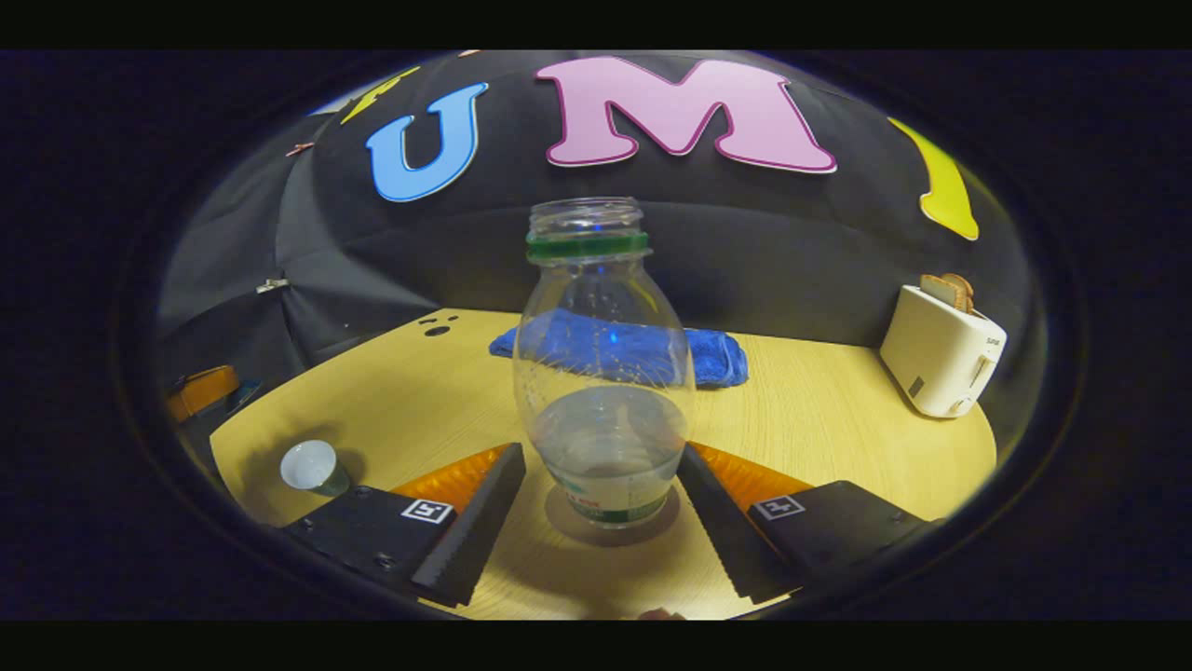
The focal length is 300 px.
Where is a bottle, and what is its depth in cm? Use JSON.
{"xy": [602, 352], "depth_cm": 8.4}
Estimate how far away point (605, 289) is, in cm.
8.2
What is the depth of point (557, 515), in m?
0.18
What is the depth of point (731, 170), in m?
0.29
